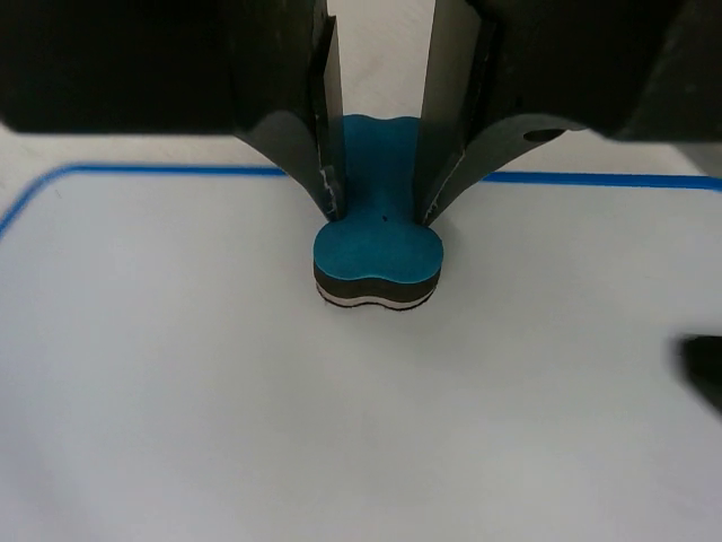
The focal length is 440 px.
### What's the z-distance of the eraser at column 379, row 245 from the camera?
13.3 centimetres.

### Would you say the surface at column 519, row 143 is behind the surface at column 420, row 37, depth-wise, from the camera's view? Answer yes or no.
No.

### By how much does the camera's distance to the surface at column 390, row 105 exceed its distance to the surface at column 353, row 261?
9.7 centimetres.

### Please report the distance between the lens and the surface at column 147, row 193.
21.1 centimetres.

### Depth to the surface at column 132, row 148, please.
21.7 centimetres.

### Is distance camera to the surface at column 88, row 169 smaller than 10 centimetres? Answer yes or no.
No.

